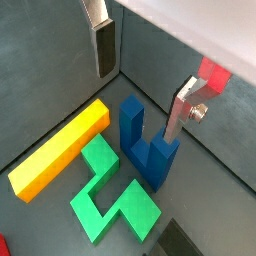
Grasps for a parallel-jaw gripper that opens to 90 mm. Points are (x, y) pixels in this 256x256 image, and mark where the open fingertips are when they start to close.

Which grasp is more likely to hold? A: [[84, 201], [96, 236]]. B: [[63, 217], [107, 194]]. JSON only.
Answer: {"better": "B", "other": "too_narrow"}

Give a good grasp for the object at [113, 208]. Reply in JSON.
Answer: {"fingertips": [[77, 232], [101, 204]]}

